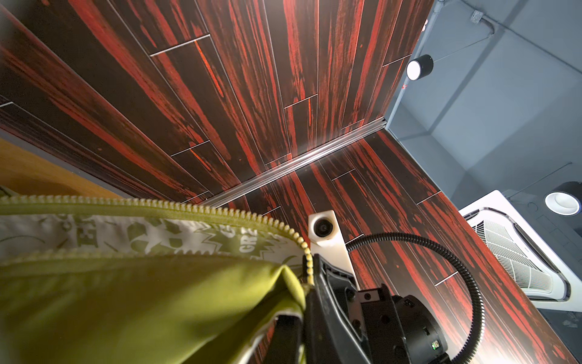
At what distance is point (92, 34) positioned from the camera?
0.311 metres

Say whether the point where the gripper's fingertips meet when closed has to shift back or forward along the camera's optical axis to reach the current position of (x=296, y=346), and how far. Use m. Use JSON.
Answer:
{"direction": "back", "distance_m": 0.030}

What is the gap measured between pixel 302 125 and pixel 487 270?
0.738 meters

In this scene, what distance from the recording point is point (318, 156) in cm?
86.3

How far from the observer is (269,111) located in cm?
57.9

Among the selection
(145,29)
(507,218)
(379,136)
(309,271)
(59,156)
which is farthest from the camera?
(507,218)

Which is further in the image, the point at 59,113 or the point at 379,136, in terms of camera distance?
the point at 379,136

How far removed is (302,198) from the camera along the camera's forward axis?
0.796 metres

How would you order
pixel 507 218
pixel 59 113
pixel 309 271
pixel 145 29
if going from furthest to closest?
pixel 507 218
pixel 59 113
pixel 145 29
pixel 309 271

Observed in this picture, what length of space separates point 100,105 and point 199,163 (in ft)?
0.846

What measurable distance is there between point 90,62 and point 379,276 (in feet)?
2.711

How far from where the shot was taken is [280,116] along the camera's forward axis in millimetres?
617

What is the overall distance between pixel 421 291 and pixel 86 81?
0.930m

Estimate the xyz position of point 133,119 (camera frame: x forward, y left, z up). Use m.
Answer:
(0.432, 0.355, 0.132)

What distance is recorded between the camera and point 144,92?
1.318 feet

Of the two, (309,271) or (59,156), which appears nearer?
(309,271)

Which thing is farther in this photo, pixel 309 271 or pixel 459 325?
pixel 459 325

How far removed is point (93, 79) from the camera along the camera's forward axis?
353mm

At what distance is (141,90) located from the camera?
39.7cm

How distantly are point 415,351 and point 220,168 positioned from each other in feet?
2.126

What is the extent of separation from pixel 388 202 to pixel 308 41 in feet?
1.846

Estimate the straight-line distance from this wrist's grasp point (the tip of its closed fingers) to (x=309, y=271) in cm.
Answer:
1.9

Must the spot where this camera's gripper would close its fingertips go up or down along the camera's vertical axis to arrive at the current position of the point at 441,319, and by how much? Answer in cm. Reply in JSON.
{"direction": "down", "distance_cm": 32.2}

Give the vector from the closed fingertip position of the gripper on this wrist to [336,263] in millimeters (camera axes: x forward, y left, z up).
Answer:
(124, -40, -26)

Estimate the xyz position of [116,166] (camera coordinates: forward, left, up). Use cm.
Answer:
(50.4, 45.5, 4.6)

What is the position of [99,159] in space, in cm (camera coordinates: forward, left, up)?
(47.0, 46.3, 5.8)

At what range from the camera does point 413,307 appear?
222 millimetres
